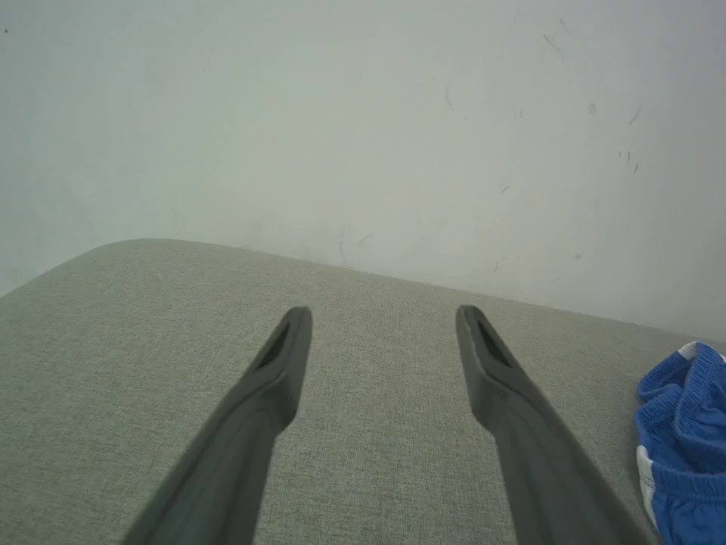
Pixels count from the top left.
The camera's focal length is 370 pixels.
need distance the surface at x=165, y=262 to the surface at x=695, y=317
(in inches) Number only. 32.8
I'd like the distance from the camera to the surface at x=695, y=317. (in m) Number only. 0.608
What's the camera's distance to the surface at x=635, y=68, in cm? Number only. 45.8
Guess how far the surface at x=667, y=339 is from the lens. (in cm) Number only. 44.5
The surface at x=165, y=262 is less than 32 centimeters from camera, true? nope
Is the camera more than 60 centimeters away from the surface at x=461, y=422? nope
